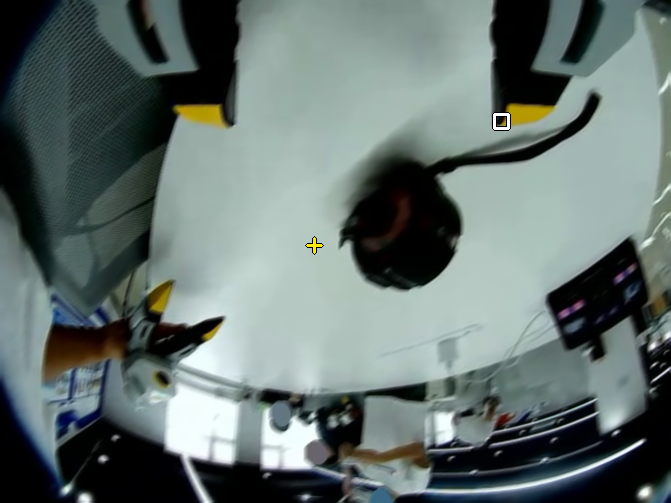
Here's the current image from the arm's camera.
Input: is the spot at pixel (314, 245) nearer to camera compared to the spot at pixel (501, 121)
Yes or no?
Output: No
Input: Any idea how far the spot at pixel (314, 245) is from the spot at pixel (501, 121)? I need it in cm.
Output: About 21.8 centimetres
